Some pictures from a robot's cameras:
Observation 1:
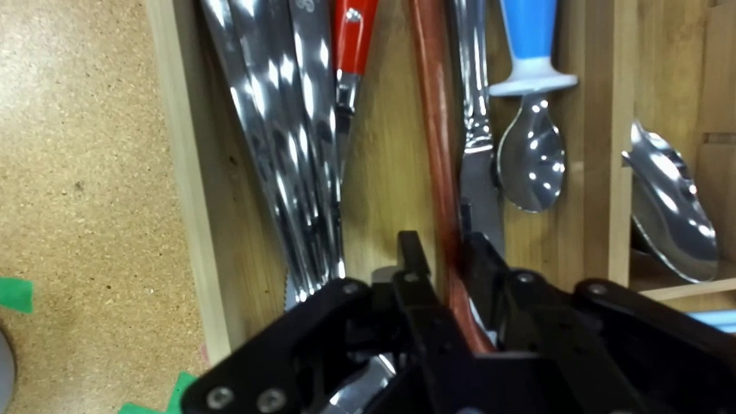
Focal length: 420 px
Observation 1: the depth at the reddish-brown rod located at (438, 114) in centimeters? Its depth is about 15.5cm.
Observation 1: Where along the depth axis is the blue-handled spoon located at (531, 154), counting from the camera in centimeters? Roughly 15.6cm.
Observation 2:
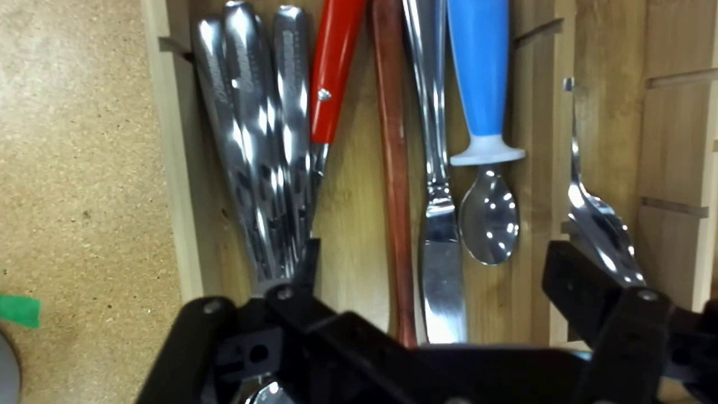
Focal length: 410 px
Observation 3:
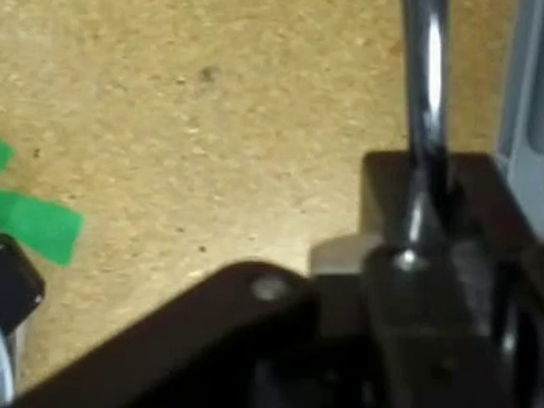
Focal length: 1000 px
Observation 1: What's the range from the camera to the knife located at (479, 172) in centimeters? It's roughly 16.1cm from the lens.
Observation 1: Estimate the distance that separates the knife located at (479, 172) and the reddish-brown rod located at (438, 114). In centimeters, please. That's roughly 2.7cm.
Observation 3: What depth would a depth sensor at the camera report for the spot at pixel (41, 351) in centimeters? Roughly 41.3cm from the viewpoint.
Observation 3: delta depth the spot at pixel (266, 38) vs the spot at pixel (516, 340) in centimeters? Roughly 24.7cm farther from the camera.
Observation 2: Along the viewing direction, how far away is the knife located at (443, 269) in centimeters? Somewhere near 17.7cm.
